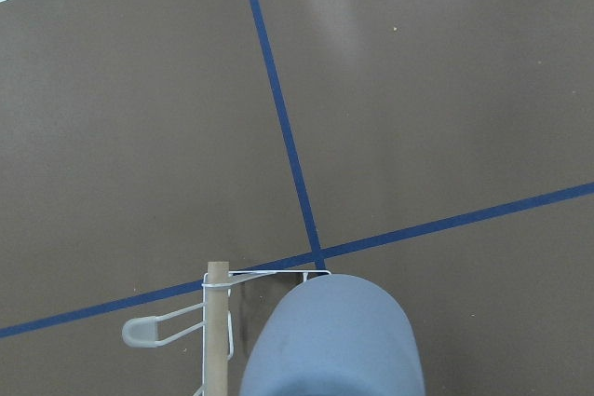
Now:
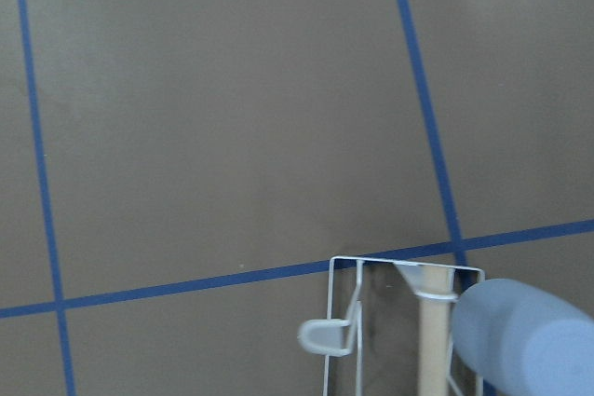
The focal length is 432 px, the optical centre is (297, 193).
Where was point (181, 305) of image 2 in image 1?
[80, 330]
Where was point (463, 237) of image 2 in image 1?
[322, 247]
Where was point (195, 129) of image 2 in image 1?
[89, 170]
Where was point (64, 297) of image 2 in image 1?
out of view
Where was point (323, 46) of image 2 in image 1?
[196, 90]
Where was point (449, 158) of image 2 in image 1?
[305, 179]
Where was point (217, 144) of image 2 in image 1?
[109, 182]
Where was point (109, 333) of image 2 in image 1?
[17, 362]
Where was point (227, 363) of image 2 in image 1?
[123, 381]
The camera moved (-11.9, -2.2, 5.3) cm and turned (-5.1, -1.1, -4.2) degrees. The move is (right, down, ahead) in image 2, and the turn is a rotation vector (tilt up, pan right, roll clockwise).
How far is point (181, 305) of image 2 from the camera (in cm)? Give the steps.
Same point in image 1: (80, 330)
Lens distortion: small
Without the rotation = (80, 330) rotated by (5.1, 1.1, 4.2) degrees = (87, 272)
Parallax in x = 87 - 181 = -94 px
Pixels from centre = 87 - 297 = -210 px
Depth = (focal length * move right - pixels from centre * move ahead) / parallax = (432 * (-11.9) - (-210) * 5.3) / (-94) = (-5140.8 - (-1113)) / (-94) = -4027.8 / (-94) = 42.8 cm
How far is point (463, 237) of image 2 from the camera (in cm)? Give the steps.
Same point in image 1: (322, 247)
Lens distortion: small
Without the rotation = (322, 247) rotated by (5.1, 1.1, 4.2) degrees = (328, 210)
Parallax in x = 328 - 463 = -135 px
Pixels from centre = 328 - 297 = 31 px
Depth = (focal length * move right - pixels from centre * move ahead) / parallax = (432 * (-11.9) - 31 * 5.3) / (-135) = (-5140.8 - 164.3) / (-135) = -5305.1 / (-135) = 39.3 cm
